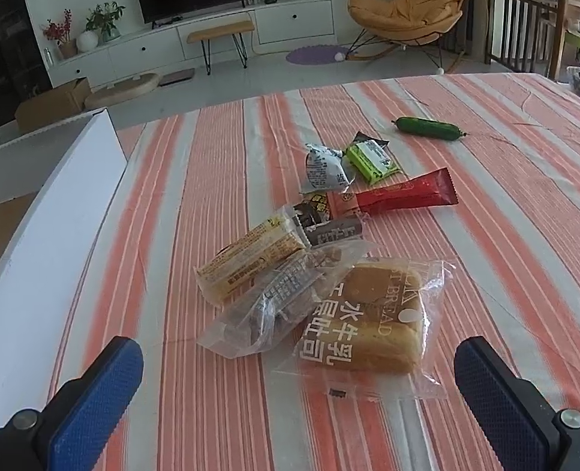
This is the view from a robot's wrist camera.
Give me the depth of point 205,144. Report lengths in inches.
21.2 in
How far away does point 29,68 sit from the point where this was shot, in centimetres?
232.7 cm
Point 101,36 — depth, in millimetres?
2392 mm
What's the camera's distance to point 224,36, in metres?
2.426 m
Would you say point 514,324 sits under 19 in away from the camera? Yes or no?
yes
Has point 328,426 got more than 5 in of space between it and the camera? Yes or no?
yes
